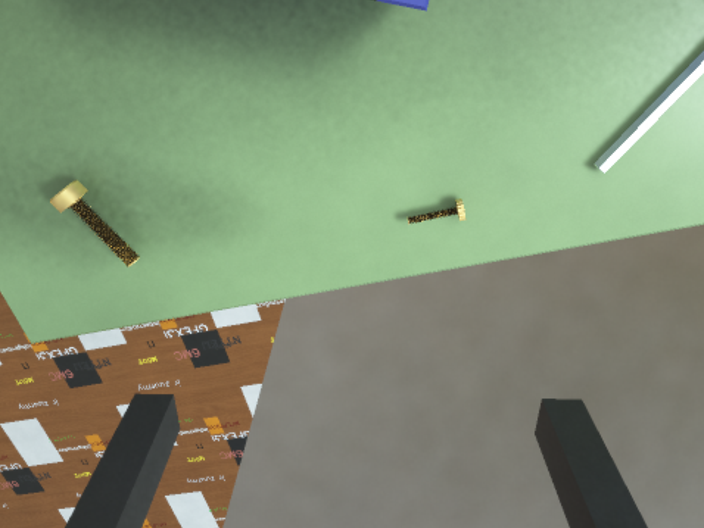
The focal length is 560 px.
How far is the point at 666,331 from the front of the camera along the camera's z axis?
607 millimetres

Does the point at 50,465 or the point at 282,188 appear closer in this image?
the point at 282,188

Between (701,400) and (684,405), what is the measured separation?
0.054ft

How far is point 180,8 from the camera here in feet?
0.714

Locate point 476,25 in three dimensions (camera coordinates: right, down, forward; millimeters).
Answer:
(48, -92, 217)

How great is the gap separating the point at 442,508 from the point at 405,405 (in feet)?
0.440

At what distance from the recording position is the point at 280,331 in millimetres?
781

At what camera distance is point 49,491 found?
4.425 ft

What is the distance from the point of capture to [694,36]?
21.6 centimetres

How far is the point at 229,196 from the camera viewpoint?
9.99 inches

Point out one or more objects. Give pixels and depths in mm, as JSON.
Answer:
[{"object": "bolt", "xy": [441, 213], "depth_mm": 247}]

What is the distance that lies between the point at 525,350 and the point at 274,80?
491 millimetres

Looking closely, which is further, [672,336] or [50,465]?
[50,465]

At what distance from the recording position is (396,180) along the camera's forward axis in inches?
9.73

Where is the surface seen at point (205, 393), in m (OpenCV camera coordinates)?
(-0.310, 0.274, 1.184)

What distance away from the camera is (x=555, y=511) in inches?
17.77

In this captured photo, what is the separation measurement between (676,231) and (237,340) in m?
0.779

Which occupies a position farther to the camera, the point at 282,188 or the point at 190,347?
the point at 190,347
